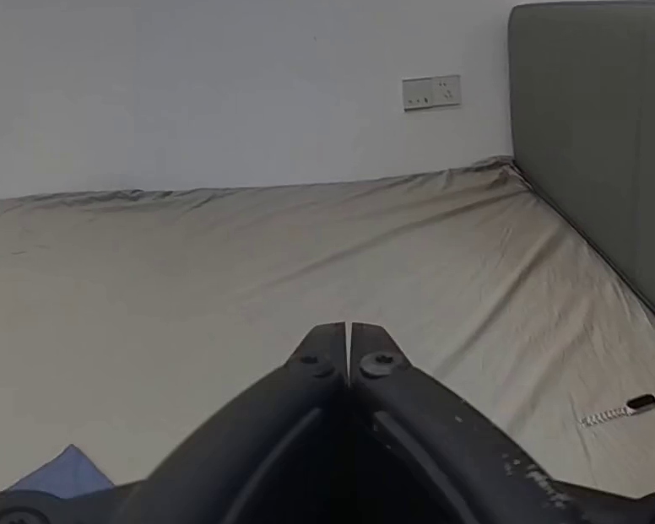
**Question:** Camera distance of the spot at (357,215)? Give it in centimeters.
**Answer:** ~124.5 centimeters

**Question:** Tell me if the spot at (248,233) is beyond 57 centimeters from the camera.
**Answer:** yes

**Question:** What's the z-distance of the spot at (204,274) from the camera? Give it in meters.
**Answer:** ~1.049 meters

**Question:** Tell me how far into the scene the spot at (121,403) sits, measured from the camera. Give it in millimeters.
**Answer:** ~703 millimeters

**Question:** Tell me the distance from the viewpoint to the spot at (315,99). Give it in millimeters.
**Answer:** ~1368 millimeters

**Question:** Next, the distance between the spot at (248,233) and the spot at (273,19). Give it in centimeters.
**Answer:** ~62.6 centimeters

